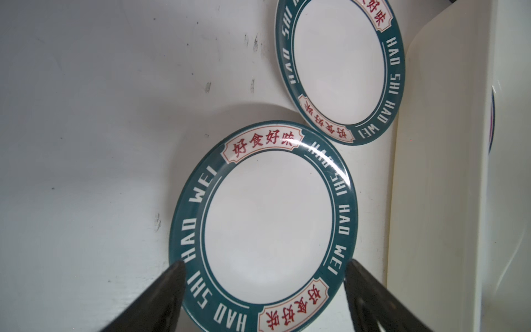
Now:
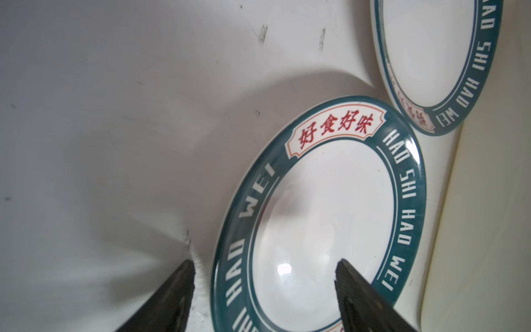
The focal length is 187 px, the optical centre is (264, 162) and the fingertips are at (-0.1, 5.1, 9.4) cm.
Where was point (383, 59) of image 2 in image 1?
[292, 96]
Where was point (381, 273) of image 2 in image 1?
[326, 260]
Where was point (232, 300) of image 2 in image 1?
[187, 261]
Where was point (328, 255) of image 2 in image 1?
[273, 240]
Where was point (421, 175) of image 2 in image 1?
[347, 175]
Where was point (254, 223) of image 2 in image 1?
[204, 208]
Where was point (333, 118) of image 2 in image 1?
[259, 136]
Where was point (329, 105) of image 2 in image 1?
[252, 127]
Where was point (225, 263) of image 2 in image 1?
[180, 232]
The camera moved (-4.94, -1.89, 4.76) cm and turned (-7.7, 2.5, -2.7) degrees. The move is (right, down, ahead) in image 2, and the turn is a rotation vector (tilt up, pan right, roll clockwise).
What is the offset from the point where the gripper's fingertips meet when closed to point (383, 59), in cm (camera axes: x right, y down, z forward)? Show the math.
Same point in image 1: (292, 96)
Lens distortion: small
With the camera's turn undone = (292, 96) rotated by (7.7, -2.5, 2.7) degrees = (289, 68)
Disparity in x = 289 - 383 = -94 px
Pixels from centre = 289 - 264 = 25 px
Depth = (focal length * move right - pixels from centre * move ahead) / disparity = (187 * (-4.94) - 25 * 4.76) / (-94) = (-923.78 - 119) / (-94) = -1042.78 / (-94) = 11.1 cm
Right of the camera ≈ 7.1 cm
Down from the camera ≈ -5.7 cm
From the fingertips = (right, down, depth) - fingertips = (7.1, -5.7, 11.1) - (-0.1, 5.1, 9.4) = (7.2, -10.8, 1.7) cm
Between the fingers? no
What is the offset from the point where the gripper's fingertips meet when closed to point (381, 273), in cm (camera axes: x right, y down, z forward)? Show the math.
Same point in image 1: (326, 260)
Lens distortion: small
With the camera's turn undone = (326, 260) rotated by (7.7, -2.5, 2.7) degrees = (310, 231)
Disparity in x = 310 - 381 = -71 px
Pixels from centre = 310 - 264 = 46 px
Depth = (focal length * move right - pixels from centre * move ahead) / disparity = (187 * (-4.94) - 46 * 4.76) / (-71) = (-923.78 - 218.96) / (-71) = -1142.74 / (-71) = 16.1 cm
Right of the camera ≈ 10.1 cm
Down from the camera ≈ 9.0 cm
From the fingertips = (right, down, depth) - fingertips = (10.1, 9.0, 16.1) - (-0.1, 5.1, 9.4) = (10.2, 3.9, 6.7) cm
Between the fingers? no
